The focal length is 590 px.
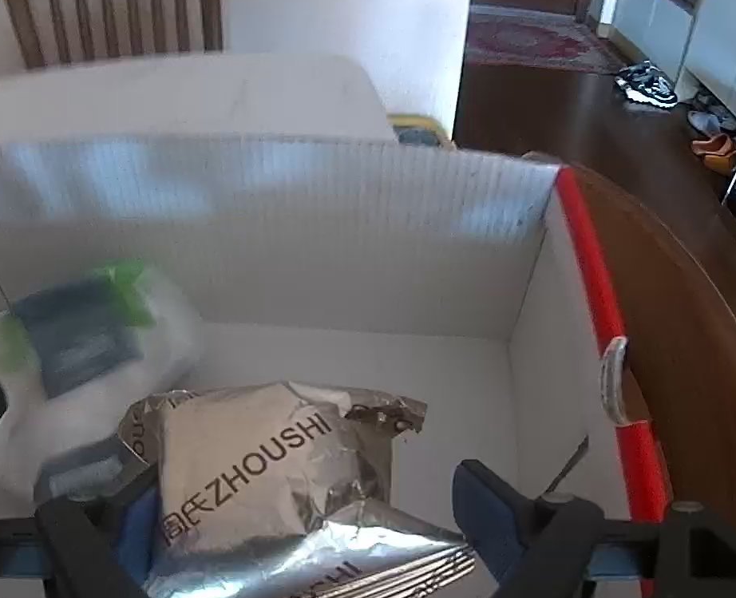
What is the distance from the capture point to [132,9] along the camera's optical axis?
99.3 centimetres

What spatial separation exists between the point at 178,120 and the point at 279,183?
0.24 meters

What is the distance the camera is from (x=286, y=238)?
9.98 inches

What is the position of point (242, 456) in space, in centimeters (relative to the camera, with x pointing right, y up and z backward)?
(-2.5, -3.2, -11.6)

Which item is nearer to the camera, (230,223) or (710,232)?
(230,223)

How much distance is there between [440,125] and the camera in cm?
130.0

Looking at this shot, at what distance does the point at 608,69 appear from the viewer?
7.653 ft

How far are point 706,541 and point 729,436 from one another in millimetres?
211

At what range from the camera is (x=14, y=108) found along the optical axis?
45.1cm

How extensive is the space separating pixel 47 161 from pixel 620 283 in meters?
0.31

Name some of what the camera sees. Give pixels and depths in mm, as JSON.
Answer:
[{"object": "box", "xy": [256, 215], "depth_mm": 245}, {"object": "bag", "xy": [89, 343], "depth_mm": 199}, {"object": "crinkled silver foil packet", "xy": [256, 473], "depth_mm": 113}]

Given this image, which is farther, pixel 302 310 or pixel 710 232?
pixel 710 232

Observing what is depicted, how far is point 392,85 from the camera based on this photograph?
1.24 metres

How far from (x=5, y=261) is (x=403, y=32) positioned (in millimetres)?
1073

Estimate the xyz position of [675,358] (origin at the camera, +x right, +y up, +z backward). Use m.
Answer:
(0.168, -0.030, -0.292)

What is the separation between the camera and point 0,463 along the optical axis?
0.19 meters

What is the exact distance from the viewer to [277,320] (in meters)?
0.29

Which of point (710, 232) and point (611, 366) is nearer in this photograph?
point (611, 366)
